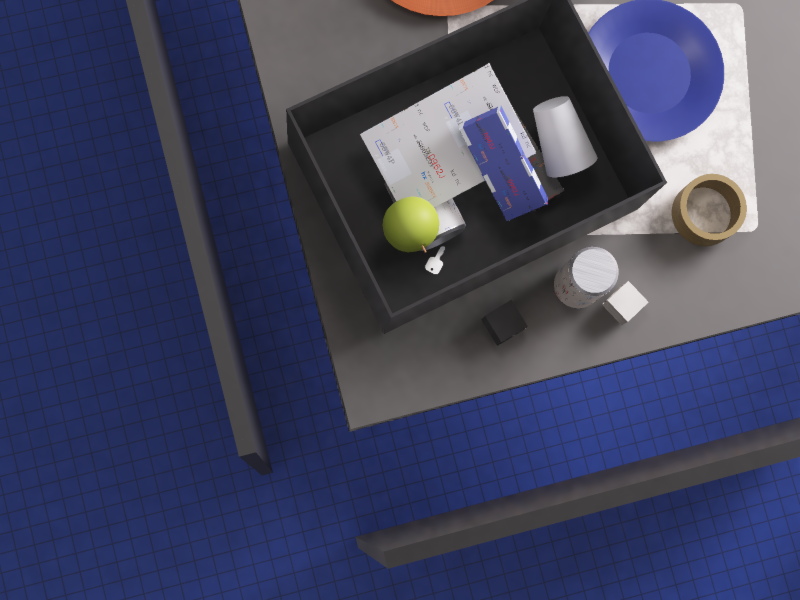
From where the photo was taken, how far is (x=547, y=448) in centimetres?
256.6

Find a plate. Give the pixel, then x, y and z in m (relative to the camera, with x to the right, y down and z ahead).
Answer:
[661, 65], at (0.374, -0.335, 2.044)

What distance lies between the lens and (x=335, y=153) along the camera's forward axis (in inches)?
78.52

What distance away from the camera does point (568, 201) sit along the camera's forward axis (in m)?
2.007

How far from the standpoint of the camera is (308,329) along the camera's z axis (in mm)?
2569

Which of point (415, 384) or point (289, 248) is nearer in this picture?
point (415, 384)

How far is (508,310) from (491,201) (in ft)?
0.540

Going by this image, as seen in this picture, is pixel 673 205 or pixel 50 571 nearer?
pixel 673 205

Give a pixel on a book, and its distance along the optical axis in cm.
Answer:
(435, 140), 188.5 cm

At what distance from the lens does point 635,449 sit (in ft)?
8.454

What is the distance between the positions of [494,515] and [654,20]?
0.752 meters

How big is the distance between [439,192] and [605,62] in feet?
1.116

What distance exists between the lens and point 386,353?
77.26 inches

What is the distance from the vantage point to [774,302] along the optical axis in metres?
2.009

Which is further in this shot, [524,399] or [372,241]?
[524,399]

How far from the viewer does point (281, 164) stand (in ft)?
6.536

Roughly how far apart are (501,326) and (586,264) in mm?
148

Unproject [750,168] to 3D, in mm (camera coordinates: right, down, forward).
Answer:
(499, -187, 2034)

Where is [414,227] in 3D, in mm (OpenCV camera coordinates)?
(19, -93, 1834)
